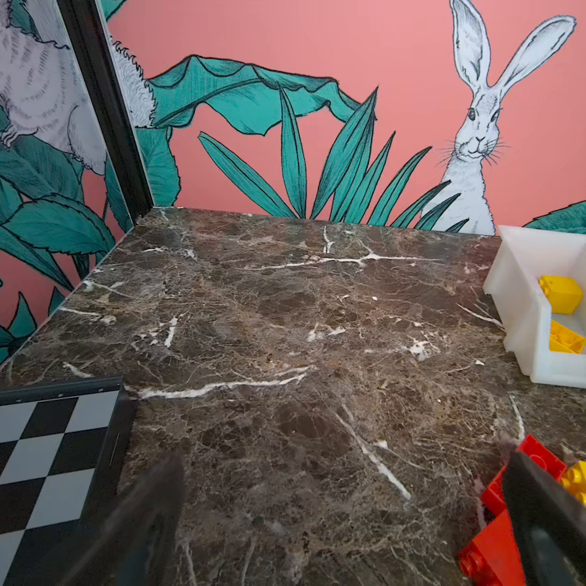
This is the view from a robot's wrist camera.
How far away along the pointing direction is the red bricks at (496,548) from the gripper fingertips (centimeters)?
4.8 centimeters

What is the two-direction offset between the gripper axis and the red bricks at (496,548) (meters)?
right 0.095 meters / down 0.138 meters

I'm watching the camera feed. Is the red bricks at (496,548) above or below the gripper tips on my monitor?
below

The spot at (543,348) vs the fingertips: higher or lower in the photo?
higher

